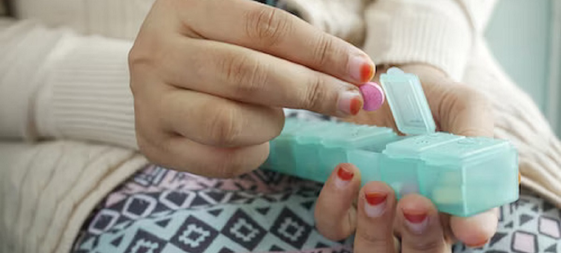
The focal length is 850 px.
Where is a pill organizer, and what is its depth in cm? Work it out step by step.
Pixel: (404, 155)
Endpoints: (280, 133), (516, 174)
Size in pixels = sqrt((516 - 280)**2 + (174 - 133)**2) = 240 px
Physical size ~ 9.8 cm
Distance from the camera = focal length * physical size / size in pixels = 850 * 9.8 / 240 = 34.7 cm
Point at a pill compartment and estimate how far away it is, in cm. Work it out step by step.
Pixel: (470, 175)
Endpoints: (420, 180), (517, 169)
Size in pixels = sqrt((517 - 420)**2 + (180 - 169)**2) = 98 px
Physical size ~ 3.7 cm
Distance from the camera = focal length * physical size / size in pixels = 850 * 3.7 / 98 = 32.1 cm
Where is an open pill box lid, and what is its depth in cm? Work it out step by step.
Pixel: (407, 102)
Endpoints: (390, 68), (424, 134)
Size in pixels = sqrt((424 - 390)**2 + (134 - 68)**2) = 74 px
Physical size ~ 3.2 cm
Distance from the camera = focal length * physical size / size in pixels = 850 * 3.2 / 74 = 36.8 cm
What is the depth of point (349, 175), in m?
0.364
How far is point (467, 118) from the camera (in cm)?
38.3
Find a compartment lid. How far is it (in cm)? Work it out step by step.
Pixel: (465, 149)
Endpoints: (421, 156), (509, 144)
Size in pixels = sqrt((509 - 421)**2 + (156 - 144)**2) = 89 px
Physical size ~ 3.4 cm
Distance from the camera = focal length * physical size / size in pixels = 850 * 3.4 / 89 = 32.5 cm
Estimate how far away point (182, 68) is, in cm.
35.0
